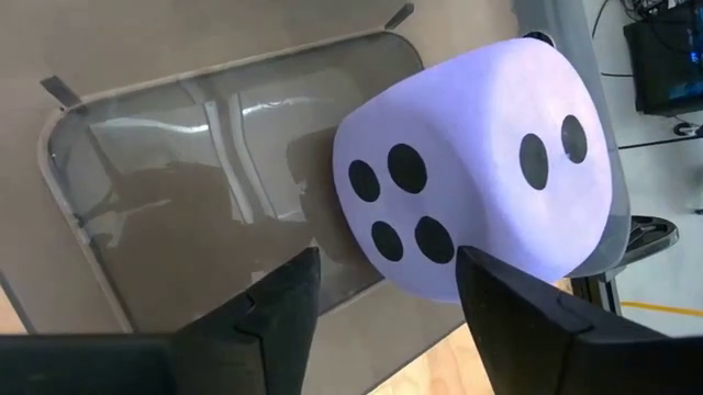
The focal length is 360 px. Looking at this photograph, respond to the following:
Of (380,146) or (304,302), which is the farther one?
(380,146)

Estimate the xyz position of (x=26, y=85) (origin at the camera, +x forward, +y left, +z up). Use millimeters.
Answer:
(125, 116, 40)

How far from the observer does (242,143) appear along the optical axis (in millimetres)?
158

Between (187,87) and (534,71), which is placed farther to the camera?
(187,87)

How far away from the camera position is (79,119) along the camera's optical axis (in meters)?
0.13

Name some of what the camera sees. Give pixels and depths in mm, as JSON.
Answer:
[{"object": "purple die", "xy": [482, 165], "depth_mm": 101}]

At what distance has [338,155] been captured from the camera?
15.5 centimetres

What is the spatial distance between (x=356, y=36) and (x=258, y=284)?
149 mm

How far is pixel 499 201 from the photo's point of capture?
0.10m

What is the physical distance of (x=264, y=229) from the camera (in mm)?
162

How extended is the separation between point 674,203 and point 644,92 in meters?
0.68

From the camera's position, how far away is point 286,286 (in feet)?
0.25

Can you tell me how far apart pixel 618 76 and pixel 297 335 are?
2220mm

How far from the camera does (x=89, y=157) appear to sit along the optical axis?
0.13 metres

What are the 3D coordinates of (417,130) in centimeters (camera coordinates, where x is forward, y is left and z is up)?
(11.1, -2.0, 2.2)

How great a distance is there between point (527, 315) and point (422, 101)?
0.222 ft

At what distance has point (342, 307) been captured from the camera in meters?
0.18

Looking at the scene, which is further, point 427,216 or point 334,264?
point 334,264
